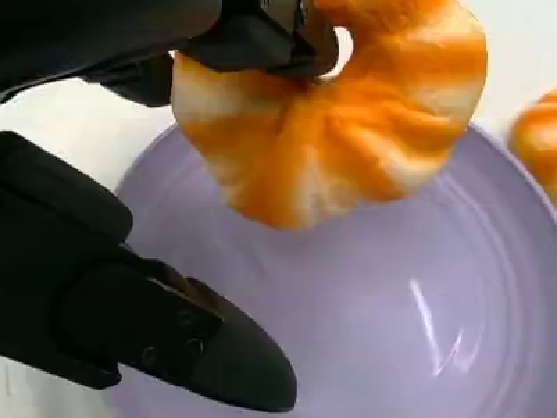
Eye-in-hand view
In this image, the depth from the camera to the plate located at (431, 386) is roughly 23.2 centimeters.
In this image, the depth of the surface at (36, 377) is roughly 23.7 centimeters.
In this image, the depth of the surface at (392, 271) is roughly 25.5 centimeters.
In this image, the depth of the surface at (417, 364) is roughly 23.7 centimeters.
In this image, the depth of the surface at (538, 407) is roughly 21.8 centimeters.
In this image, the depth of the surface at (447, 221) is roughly 26.1 centimeters.
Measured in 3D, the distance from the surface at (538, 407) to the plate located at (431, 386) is 3.8 centimeters.
